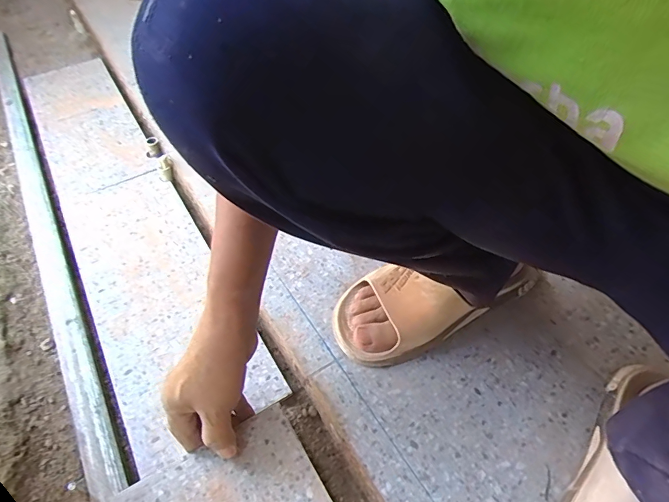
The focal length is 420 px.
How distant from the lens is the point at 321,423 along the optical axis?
479mm

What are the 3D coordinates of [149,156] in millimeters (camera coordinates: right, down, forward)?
(-342, -174, 768)

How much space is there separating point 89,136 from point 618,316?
0.934 m

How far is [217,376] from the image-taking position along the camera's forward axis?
1.153ft

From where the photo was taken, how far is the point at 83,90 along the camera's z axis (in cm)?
90.9

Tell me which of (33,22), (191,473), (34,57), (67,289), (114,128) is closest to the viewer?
(191,473)

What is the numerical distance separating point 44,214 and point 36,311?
0.168 metres

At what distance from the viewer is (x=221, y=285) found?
14.02 inches

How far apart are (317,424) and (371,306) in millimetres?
149

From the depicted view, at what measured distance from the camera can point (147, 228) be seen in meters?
0.655

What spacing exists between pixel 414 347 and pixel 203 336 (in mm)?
245

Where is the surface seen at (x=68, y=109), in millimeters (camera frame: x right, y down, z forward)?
(-555, -295, 867)

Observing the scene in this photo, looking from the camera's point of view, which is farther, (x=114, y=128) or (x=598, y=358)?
(x=114, y=128)

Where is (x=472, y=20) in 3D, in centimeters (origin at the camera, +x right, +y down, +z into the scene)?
(5.7, -9.6, 17.2)

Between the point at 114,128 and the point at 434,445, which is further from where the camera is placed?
the point at 114,128

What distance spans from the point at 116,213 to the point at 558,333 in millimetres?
675

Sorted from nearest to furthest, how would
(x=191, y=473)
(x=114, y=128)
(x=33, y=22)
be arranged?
(x=191, y=473), (x=114, y=128), (x=33, y=22)

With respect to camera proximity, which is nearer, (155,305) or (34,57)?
(155,305)

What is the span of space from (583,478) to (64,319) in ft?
2.048

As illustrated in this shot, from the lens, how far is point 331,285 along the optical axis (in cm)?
55.5

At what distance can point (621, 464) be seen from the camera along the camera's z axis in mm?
336

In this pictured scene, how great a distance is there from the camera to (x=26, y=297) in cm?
59.2

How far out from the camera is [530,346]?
19.64 inches
